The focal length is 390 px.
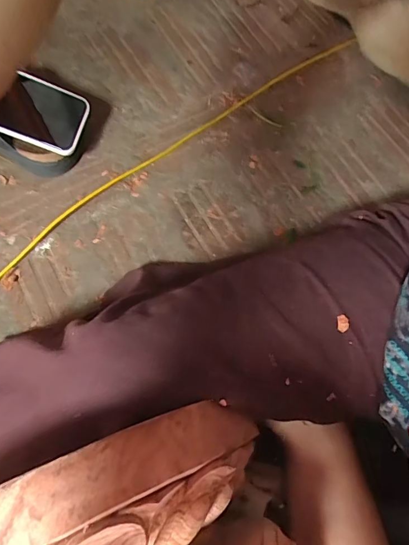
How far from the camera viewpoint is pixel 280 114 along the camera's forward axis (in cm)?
54.1

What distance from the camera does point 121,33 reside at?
1.965 ft

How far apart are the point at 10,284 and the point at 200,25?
19.32 inches

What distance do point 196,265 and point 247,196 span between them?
0.390ft

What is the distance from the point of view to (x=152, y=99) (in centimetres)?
54.7

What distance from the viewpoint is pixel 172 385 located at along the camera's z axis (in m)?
0.224

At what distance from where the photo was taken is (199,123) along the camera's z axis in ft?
1.783

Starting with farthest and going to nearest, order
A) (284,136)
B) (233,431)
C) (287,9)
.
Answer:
(287,9)
(284,136)
(233,431)

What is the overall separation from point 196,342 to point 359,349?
0.119 meters

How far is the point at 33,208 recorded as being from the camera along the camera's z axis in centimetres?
49.2

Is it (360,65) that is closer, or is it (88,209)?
(88,209)

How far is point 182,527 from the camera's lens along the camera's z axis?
7.81 inches

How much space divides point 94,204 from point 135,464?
38.1 centimetres

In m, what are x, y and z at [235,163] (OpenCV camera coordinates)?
(0.042, -0.149, 0.520)

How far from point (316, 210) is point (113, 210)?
26.1cm

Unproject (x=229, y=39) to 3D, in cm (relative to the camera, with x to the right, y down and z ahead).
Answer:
(3.9, -36.1, 58.4)

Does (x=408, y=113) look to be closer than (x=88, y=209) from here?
No

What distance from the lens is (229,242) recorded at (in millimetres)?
476

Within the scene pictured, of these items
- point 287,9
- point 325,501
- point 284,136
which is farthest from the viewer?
point 287,9

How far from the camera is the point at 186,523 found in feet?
0.651

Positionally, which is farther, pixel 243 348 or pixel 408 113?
pixel 408 113

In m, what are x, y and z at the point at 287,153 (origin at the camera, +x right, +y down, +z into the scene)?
(0.115, -0.165, 0.526)

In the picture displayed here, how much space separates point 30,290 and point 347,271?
13.95 inches
